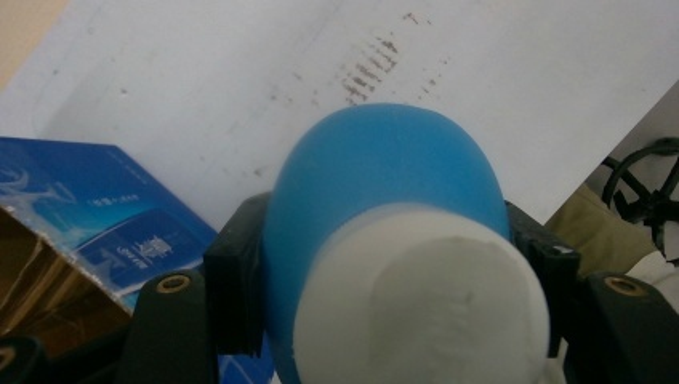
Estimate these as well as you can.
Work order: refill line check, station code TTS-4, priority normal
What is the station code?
TTS-4

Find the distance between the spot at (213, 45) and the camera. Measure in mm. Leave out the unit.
340

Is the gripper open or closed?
Closed around an object

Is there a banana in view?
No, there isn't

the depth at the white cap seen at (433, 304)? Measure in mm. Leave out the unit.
57

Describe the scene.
A black gripper holds a blue, bottle-like object with a white cap above a white surface with brown marks. A blue printed box lies open on the left. Dark, curved parts and some tan material are visible on the right.

